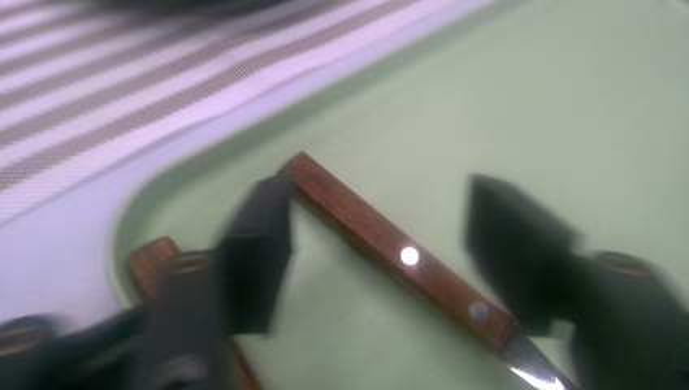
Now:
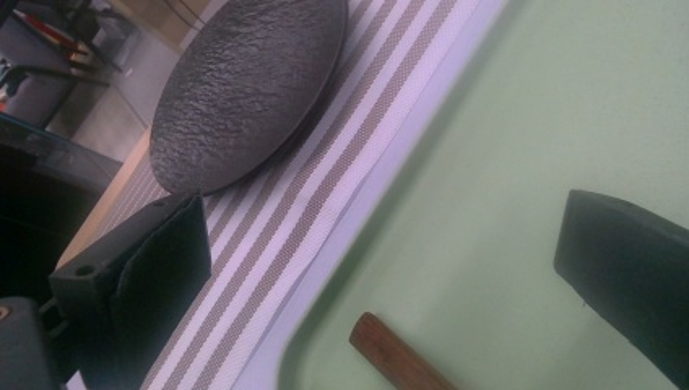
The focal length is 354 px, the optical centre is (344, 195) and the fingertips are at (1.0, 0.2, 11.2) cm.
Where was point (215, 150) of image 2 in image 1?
out of view
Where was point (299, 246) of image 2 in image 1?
[207, 97]
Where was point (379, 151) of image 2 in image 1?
[335, 56]
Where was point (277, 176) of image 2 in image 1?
[206, 25]
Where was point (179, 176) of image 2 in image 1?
out of view
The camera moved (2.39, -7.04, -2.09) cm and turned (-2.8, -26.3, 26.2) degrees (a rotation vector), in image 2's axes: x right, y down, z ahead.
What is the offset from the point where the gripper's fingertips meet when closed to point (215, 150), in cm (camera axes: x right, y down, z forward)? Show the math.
In image 1: out of view, so can't triangulate
Depth by eye ≈ 27.1 cm
Right of the camera = (x - centre x) * depth / focal length = (215 - 344) * 27.1 / 354 = -9.9 cm
Down from the camera = (y - centre y) * depth / focal length = (150 - 195) * 27.1 / 354 = -3.4 cm
Offset = (right, down, depth) - fingertips = (-9.9, -3.4, 27.1) - (1.0, 0.2, 11.2) = (-10.9, -3.6, 15.9) cm
Between the fingers? no
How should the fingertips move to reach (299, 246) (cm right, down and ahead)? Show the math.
In image 1: (207, 97)
Lens distortion: small
With the camera's turn undone = (207, 97) rotated by (2.8, 26.3, -26.2) degrees = (340, 118)
Parallax in y = 118 - 246 = -128 px
Pixels from centre = 118 - 195 = -77 px
Depth = (focal length * move down - pixels from centre * move ahead) / parallax = (354 * (-7.04) - (-77) * (-2.09)) / (-128) = (-2492.16 - 160.93) / (-128) = -2653.09 / (-128) = 20.7 cm
Right of the camera = (x - centre x) * depth / focal length = (299 - 344) * 20.7 / 354 = -2.6 cm
Down from the camera = (y - centre y) * depth / focal length = (246 - 195) * 20.7 / 354 = 3.0 cm
Offset = (right, down, depth) - fingertips = (-2.6, 3.0, 20.7) - (1.0, 0.2, 11.2) = (-3.6, 2.8, 9.5) cm
Between the fingers? no
